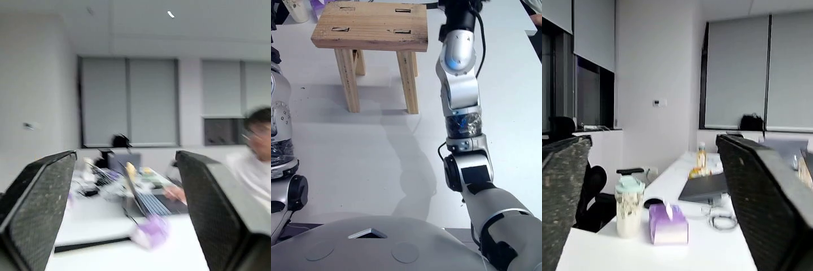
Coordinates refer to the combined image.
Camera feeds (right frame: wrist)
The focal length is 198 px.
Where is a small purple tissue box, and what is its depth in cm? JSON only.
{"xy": [668, 225], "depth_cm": 52.7}
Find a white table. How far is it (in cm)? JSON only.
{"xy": [707, 254], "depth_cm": 49.5}
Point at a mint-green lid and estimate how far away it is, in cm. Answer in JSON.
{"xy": [629, 184], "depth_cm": 56.0}
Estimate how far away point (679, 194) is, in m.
0.89
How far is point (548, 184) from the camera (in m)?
0.06
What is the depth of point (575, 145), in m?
0.08
